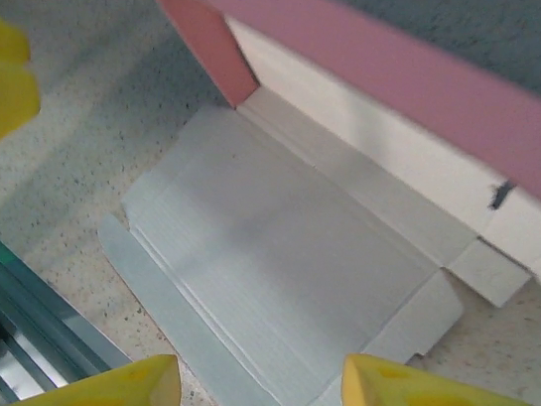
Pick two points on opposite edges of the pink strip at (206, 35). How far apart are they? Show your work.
Actual span ≈ 2.8 cm
Edges: (189, 48), (225, 23)
Apparent span = √((225 - 189)² + (48 - 23)²) = 44 px
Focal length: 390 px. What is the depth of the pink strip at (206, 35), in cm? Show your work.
Depth = focal length × actual span / apparent span = 390 × 2.8 / 44 = 24.8 cm
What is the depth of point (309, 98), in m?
0.25
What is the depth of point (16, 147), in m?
0.39
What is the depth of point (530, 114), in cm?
11.0
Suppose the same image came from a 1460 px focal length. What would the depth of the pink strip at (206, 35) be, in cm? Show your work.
Depth = focal length × actual span / apparent span = 1460 × 2.8 / 44 = 92.9 cm
